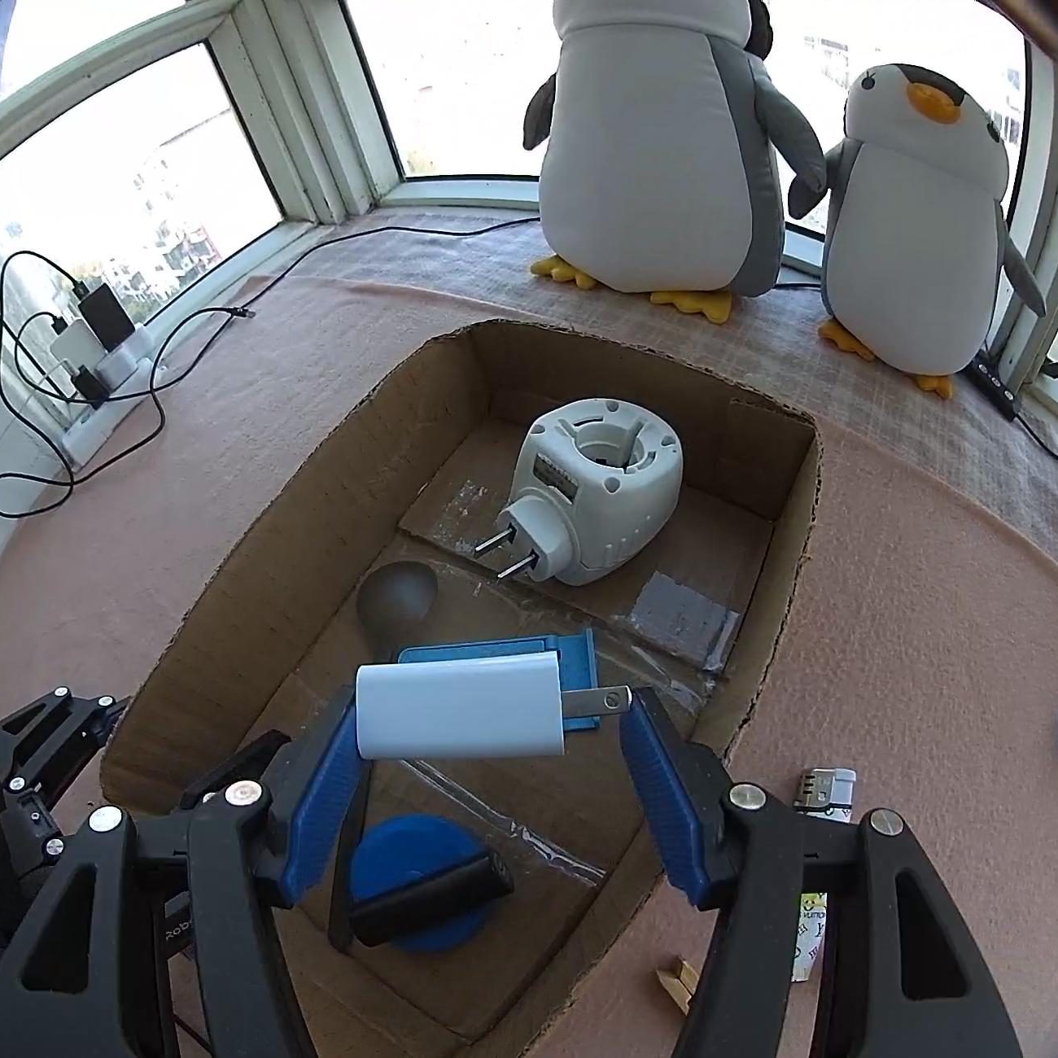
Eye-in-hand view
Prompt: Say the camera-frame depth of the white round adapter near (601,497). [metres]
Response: 0.154 m.

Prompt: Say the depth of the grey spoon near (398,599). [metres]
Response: 0.211 m.

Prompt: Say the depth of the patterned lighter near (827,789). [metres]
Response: 0.137 m.

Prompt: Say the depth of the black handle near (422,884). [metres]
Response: 0.126 m.

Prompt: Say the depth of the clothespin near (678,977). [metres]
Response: 0.117 m.

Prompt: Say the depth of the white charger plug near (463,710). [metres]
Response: 0.104 m.

